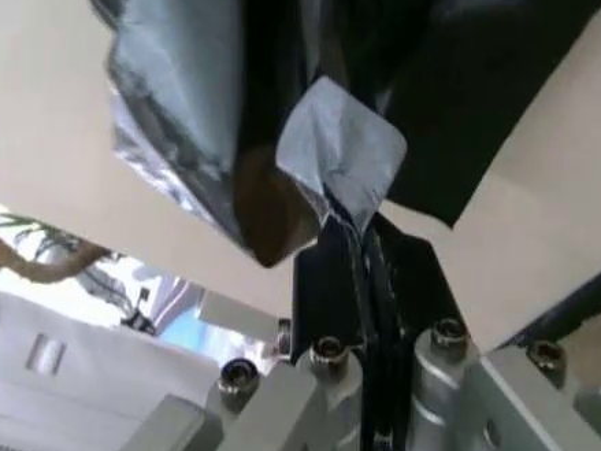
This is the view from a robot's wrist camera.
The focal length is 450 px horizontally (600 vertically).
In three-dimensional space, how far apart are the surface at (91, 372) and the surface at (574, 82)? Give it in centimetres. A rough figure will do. 119 centimetres.
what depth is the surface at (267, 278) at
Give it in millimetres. 690 millimetres.
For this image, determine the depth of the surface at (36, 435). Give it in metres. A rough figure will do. 1.09 metres.
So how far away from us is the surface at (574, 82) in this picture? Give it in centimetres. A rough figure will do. 41 centimetres.
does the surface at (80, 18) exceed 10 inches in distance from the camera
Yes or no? Yes.
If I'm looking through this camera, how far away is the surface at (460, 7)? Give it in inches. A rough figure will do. 13 inches.
